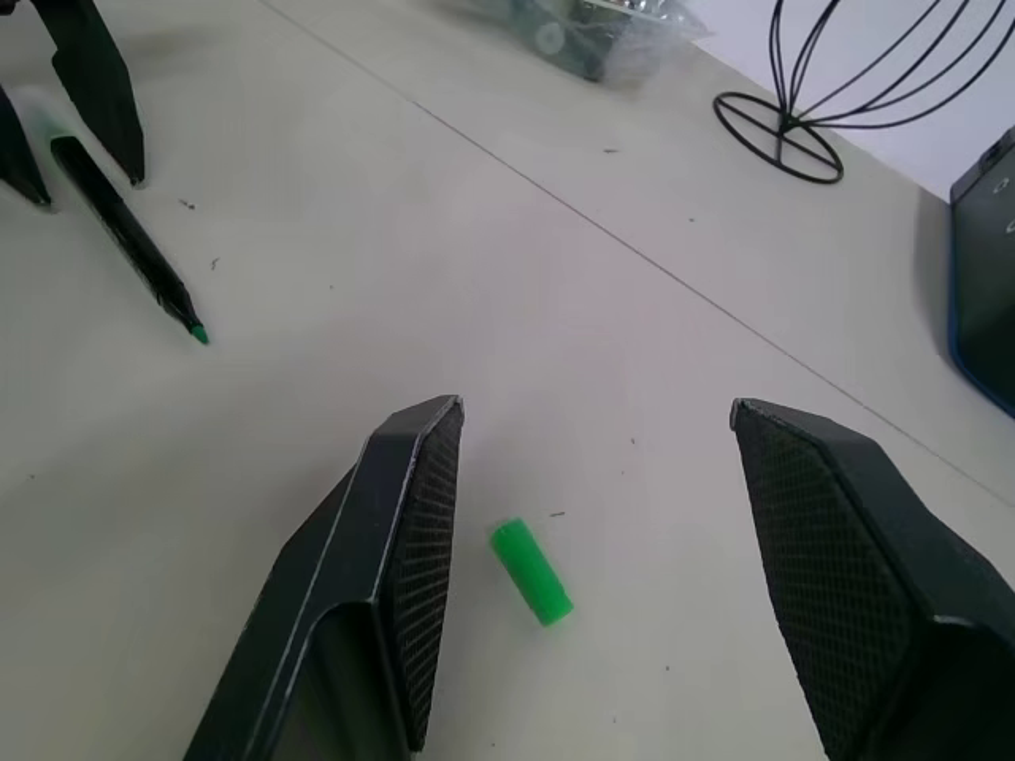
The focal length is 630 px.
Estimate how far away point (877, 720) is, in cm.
6.1
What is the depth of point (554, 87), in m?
0.423
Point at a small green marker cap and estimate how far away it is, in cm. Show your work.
Location: (513, 539)
Edge pixels: (502, 525), (560, 618)
Size in the image = sqrt((560 - 502)^2 + (618 - 525)^2) = 110 px
True size ≈ 3.1 cm
Distance = focal length * true size / size in the image = 630 * 3.1 / 110 = 17.8 cm
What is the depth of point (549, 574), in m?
0.182
